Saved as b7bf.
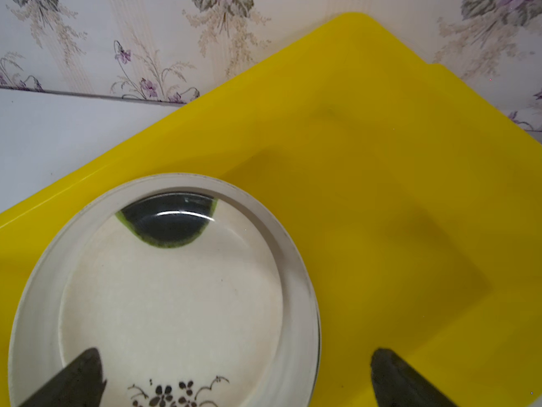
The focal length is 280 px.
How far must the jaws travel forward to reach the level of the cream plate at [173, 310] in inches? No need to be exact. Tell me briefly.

About 3 in along the axis.

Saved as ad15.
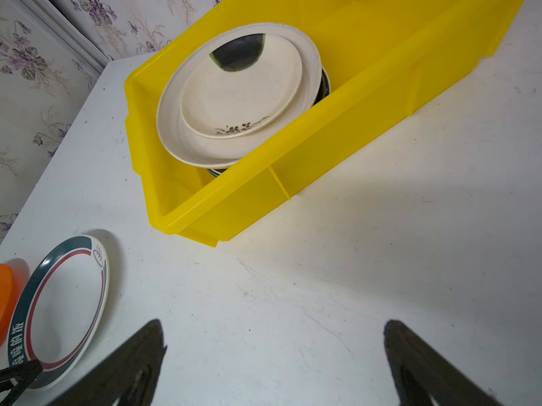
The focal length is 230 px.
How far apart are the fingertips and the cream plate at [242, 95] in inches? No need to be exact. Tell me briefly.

approx 10 in

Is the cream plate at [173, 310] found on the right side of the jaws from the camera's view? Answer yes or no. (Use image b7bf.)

No.

